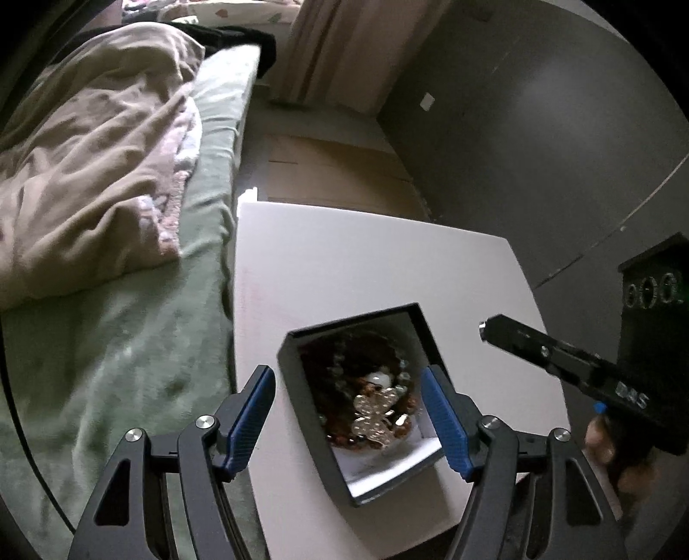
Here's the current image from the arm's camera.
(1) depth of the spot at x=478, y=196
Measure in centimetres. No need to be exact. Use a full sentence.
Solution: The estimated depth of the spot at x=478, y=196 from the camera is 84 cm.
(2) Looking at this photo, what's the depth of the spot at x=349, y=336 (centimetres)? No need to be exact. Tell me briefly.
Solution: The spot at x=349, y=336 sits 19 cm from the camera.
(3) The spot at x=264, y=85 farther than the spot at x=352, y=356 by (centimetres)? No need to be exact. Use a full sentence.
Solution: From the viewpoint, the spot at x=264, y=85 is farther than the spot at x=352, y=356 by approximately 88 cm.
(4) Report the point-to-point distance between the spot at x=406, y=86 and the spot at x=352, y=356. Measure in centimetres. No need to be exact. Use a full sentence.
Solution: In the real scene, the spot at x=406, y=86 and the spot at x=352, y=356 are separated by 159 cm, point to point.
